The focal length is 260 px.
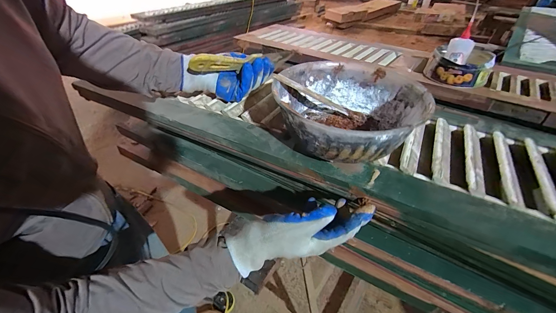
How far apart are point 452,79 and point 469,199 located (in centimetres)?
45.7

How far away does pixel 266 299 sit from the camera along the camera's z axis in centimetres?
110.1

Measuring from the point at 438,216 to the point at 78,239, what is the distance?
447 millimetres

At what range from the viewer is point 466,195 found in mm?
320

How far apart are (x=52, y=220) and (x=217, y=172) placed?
0.923ft

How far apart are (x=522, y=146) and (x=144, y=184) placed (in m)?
1.728

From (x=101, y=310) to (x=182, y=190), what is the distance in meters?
1.363

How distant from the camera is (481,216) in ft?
0.964

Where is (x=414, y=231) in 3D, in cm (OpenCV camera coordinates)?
(18.3, 10.0, 34.3)

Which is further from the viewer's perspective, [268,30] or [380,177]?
[268,30]

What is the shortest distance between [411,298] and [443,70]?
0.537 meters

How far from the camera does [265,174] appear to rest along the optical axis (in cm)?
53.1

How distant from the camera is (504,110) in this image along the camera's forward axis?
606 millimetres

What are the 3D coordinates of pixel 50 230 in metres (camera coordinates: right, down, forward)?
(-0.267, 0.087, 0.302)

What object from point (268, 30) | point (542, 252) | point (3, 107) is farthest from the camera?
point (268, 30)

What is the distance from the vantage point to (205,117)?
0.461m

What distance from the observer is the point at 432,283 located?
39.4 cm

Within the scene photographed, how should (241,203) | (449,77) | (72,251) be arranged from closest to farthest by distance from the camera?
(72,251) → (241,203) → (449,77)

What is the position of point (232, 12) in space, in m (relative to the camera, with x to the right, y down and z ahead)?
(-0.415, -1.314, 2.345)

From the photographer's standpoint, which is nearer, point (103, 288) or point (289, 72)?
point (103, 288)

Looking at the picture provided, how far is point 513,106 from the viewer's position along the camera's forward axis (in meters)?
0.596

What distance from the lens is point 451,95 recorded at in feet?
2.160
